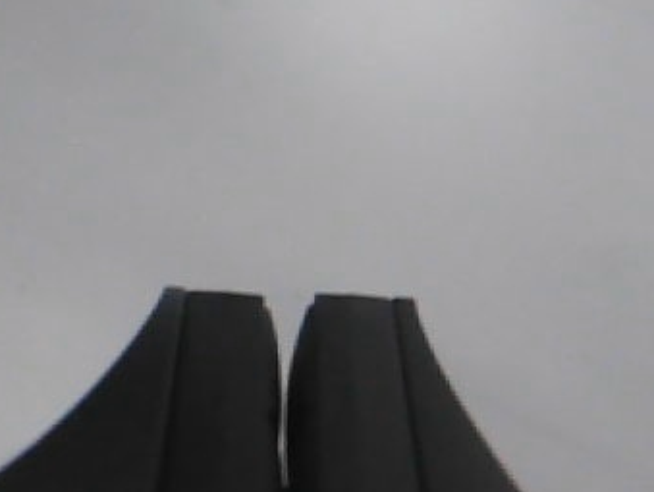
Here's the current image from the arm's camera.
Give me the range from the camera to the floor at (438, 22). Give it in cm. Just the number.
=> 118.8
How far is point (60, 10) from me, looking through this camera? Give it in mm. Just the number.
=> 1126
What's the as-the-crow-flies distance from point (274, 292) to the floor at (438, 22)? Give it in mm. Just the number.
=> 409
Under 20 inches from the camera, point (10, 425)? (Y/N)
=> N.
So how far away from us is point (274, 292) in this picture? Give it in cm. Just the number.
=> 105.6
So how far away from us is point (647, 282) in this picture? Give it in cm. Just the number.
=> 111.7
